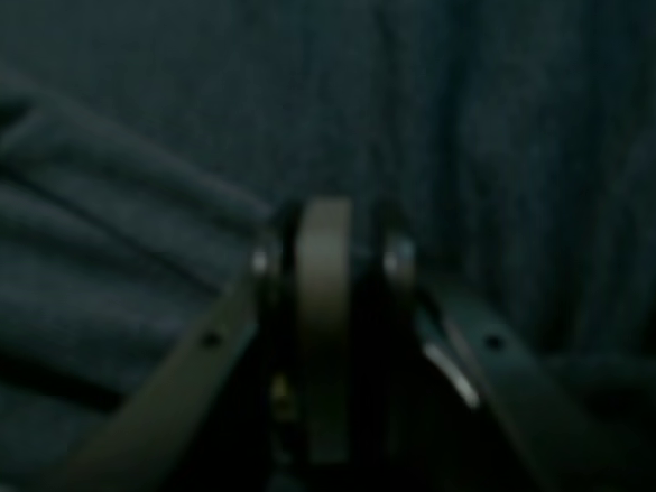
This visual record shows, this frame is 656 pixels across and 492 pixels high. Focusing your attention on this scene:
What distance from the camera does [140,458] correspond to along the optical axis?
0.062 meters

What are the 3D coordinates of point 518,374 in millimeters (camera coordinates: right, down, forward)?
(23, 16, 73)

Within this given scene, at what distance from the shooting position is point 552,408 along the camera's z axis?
6.7 cm

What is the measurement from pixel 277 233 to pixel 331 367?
0.076ft

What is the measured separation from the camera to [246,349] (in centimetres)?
8.3

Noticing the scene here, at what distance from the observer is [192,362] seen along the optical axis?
0.079m

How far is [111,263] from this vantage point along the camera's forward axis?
0.141 meters

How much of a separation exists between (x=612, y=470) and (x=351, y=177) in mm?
99

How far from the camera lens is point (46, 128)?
153 millimetres

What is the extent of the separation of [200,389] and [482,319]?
39 millimetres

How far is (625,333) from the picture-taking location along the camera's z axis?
127 mm

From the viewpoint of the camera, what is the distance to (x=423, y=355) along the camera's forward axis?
8.7cm

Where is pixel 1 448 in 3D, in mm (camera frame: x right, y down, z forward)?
(-67, 42, 127)

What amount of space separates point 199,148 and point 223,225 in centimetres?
2.5

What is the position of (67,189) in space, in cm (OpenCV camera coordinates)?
(-6.0, -1.3, 14.7)

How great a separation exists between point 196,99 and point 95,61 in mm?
31

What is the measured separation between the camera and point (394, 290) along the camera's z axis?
93mm
